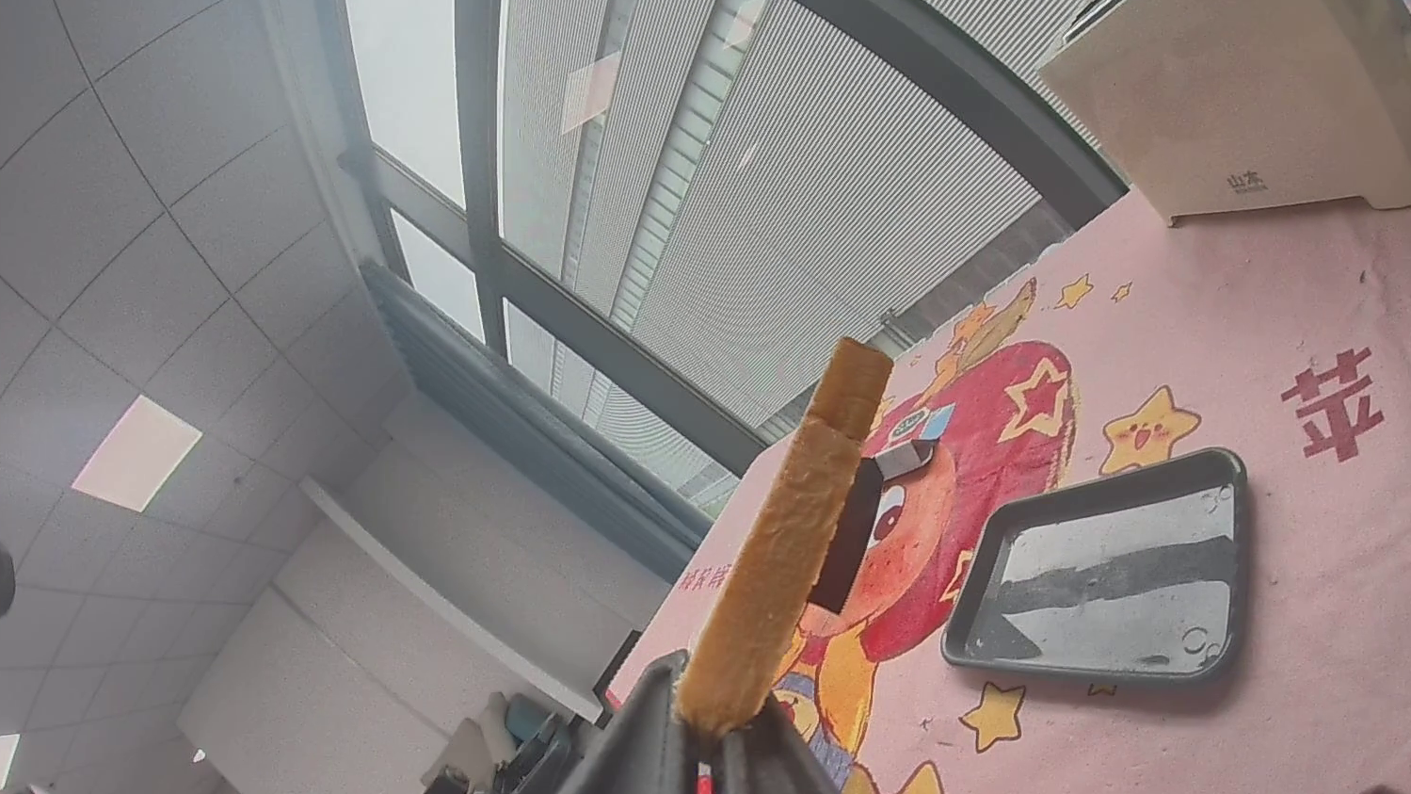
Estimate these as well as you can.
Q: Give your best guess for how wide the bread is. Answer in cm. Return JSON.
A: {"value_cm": 1.3}
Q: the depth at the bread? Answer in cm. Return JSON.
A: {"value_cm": 7.2}
